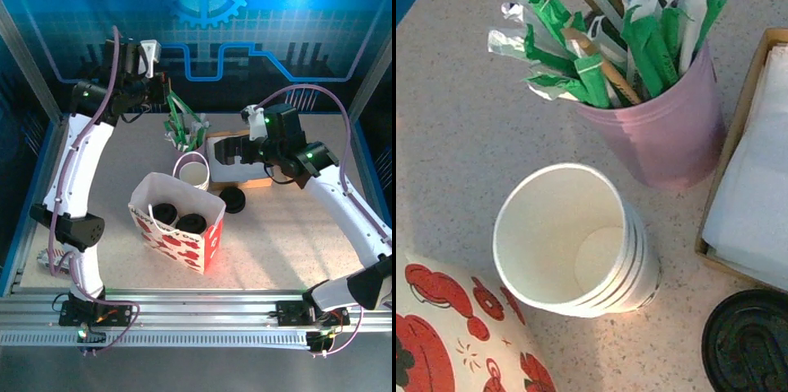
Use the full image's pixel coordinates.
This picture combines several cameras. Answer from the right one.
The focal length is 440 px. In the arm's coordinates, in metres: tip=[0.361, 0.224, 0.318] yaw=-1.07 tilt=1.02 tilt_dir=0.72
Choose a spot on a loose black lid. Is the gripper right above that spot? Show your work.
Loose black lid: pixel (761, 343)
Going straight down, the gripper lands at: (723, 359)
Offset right in the picture ~ 0.028 m
Offset up in the picture ~ 0.009 m
Picture right, in the arm's axes = (cos(yaw), sin(yaw)) = (cos(-1.07), sin(-1.07)) = (0.480, -0.877)
Picture up, in the arm's axes = (-sin(yaw), cos(yaw)) = (0.877, 0.480)
Move = offset right * picture right + offset up * picture up = 0.028 * (0.480, -0.877) + 0.009 * (0.877, 0.480) = (0.021, -0.020) m
Goal = tip + move = (0.361, 0.224) + (0.021, -0.020) = (0.382, 0.204) m
Length of the move = sqrt(0.021**2 + (-0.020)**2) = 0.029 m
Lined up (within 0.02 m)? 0.029 >= 0.02, so no
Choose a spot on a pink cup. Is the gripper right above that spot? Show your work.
Pink cup: pixel (659, 123)
Going straight down, the gripper lands at: (723, 359)
Offset right in the picture ~ -0.012 m
Offset up in the picture ~ 0.143 m
Picture right, in the arm's axes = (cos(yaw), sin(yaw)) = (cos(-1.07), sin(-1.07)) = (0.480, -0.877)
Picture up, in the arm's axes = (-sin(yaw), cos(yaw)) = (0.877, 0.480)
Move = offset right * picture right + offset up * picture up = -0.012 * (0.480, -0.877) + 0.143 * (0.877, 0.480) = (0.120, 0.079) m
Goal = tip + move = (0.361, 0.224) + (0.120, 0.079) = (0.481, 0.303) m
Length of the move = sqrt(0.120**2 + 0.079**2) = 0.144 m
Lined up (within 0.02 m)? 0.144 >= 0.02, so no
